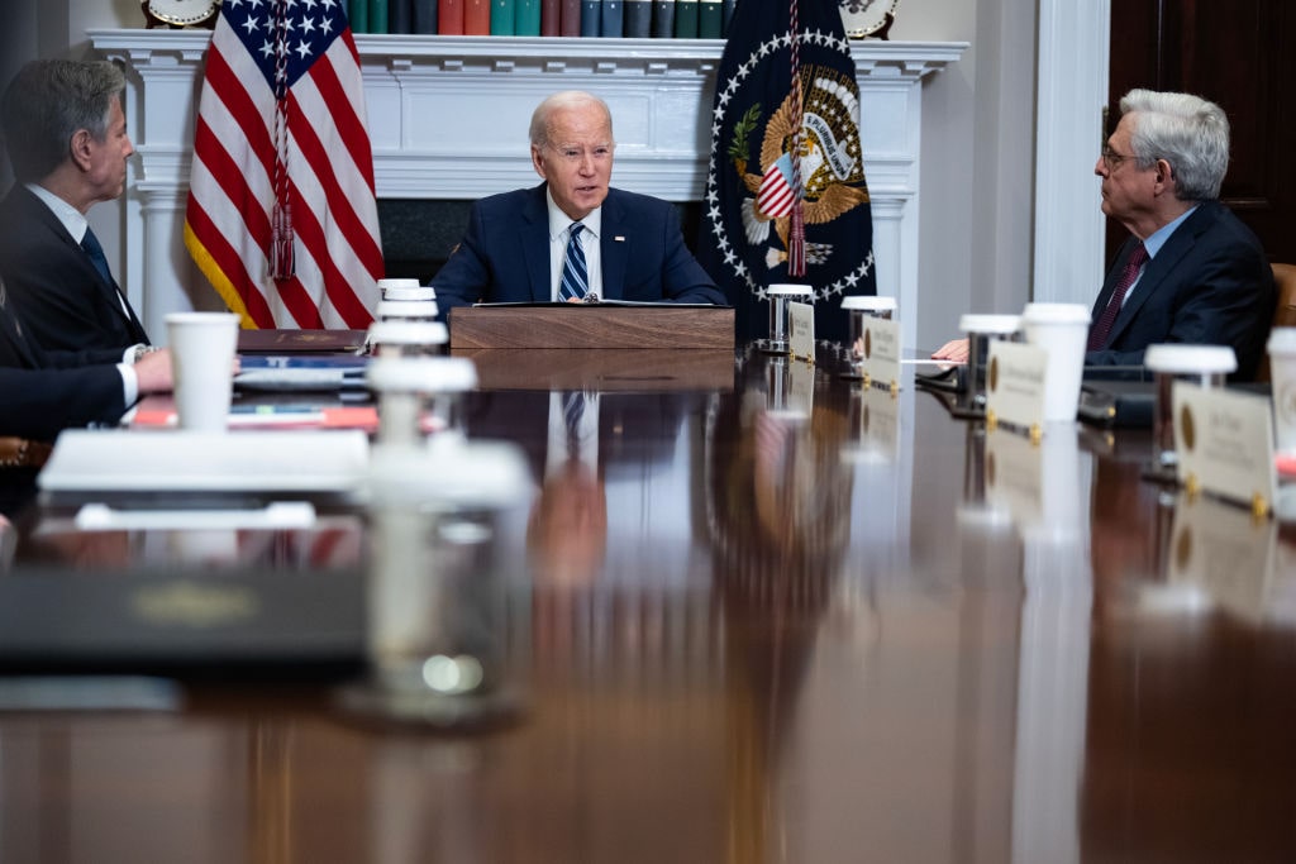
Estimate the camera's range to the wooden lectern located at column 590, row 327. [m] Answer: About 4.173 meters
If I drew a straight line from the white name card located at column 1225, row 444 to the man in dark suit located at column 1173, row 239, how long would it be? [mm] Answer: About 1707 millimeters
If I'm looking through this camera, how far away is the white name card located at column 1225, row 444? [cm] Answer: About 255.3 centimeters
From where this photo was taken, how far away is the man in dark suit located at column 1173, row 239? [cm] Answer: About 419.8 centimeters
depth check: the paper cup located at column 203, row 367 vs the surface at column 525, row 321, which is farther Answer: The surface at column 525, row 321
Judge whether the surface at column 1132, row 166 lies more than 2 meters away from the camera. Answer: Yes
